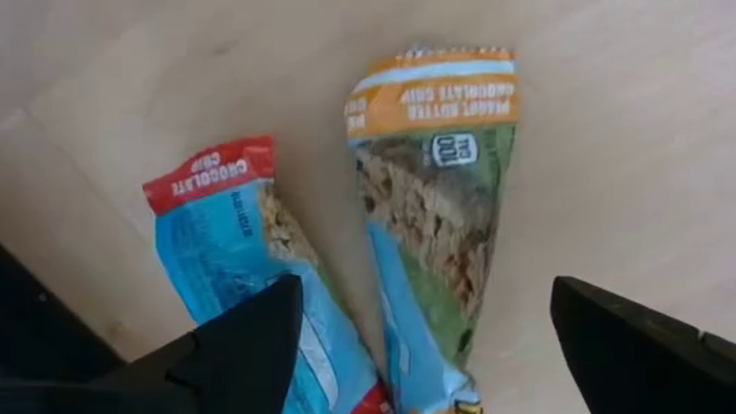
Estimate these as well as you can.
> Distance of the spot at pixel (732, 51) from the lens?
10.4 cm
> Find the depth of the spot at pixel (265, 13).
10.5 cm
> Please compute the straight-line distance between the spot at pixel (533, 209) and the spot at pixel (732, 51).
6.0 cm
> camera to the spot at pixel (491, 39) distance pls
10.6 cm
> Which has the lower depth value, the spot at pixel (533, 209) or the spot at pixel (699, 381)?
The spot at pixel (699, 381)
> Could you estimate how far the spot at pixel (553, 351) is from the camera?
14.3 cm
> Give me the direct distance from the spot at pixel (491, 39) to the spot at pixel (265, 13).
5.4 cm
